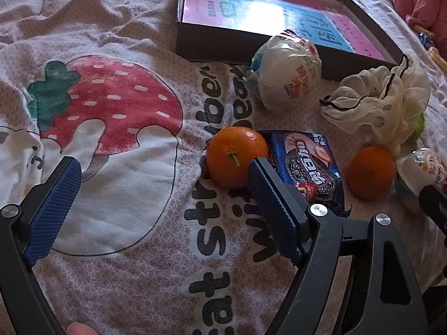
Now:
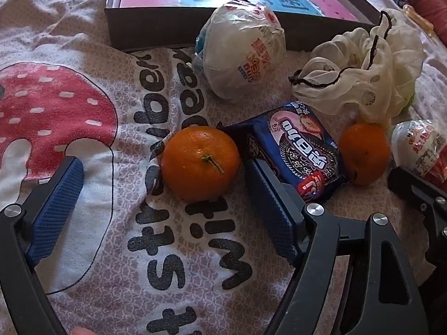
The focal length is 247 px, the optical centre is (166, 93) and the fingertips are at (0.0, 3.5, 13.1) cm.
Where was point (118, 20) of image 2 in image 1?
[185, 33]
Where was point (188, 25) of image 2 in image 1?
[241, 46]
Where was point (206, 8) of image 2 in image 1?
[259, 34]
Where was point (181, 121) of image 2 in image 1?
[232, 123]
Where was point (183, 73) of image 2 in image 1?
[236, 86]
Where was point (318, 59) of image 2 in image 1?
[345, 88]
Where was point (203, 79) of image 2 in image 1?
[255, 92]
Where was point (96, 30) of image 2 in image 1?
[160, 38]
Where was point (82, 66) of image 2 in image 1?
[153, 67]
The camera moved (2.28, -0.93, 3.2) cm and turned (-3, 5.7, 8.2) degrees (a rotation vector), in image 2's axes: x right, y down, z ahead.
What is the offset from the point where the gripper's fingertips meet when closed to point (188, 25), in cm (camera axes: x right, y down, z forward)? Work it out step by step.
In image 1: (241, 46)
Lens distortion: too large to triangulate
Depth ≈ 17.2 cm
Right of the camera ≈ 1.5 cm
Down from the camera ≈ -4.9 cm
From the fingertips = (right, down, depth) - fingertips = (1.5, -4.9, 17.2) - (0.0, 3.5, 13.1) = (1.5, -8.4, 4.1) cm
Between the fingers? no
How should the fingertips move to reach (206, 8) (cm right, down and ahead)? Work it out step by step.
In image 1: (259, 34)
Lens distortion: too large to triangulate
Depth ≈ 16.2 cm
Right of the camera ≈ 2.7 cm
Down from the camera ≈ -5.9 cm
From the fingertips = (right, down, depth) - fingertips = (2.7, -5.9, 16.2) - (0.0, 3.5, 13.1) = (2.7, -9.4, 3.1) cm
Between the fingers? no
